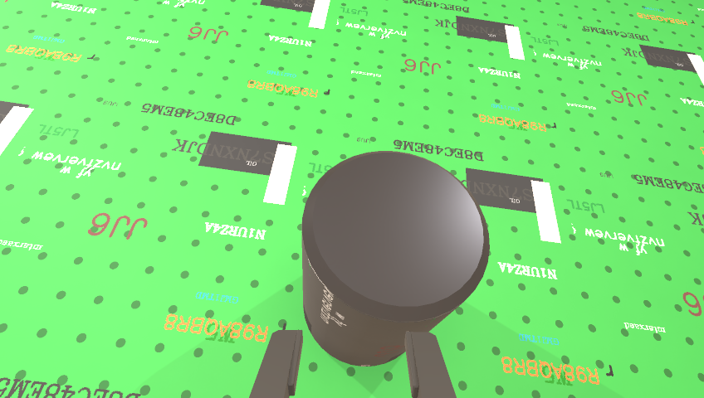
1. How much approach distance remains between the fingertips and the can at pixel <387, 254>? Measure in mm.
33 mm
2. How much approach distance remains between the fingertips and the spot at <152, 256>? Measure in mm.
114 mm
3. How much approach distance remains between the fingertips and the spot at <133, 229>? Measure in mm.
129 mm
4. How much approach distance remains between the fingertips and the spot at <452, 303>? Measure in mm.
21 mm
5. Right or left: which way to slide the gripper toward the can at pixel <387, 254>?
right
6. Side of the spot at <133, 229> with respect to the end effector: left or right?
left
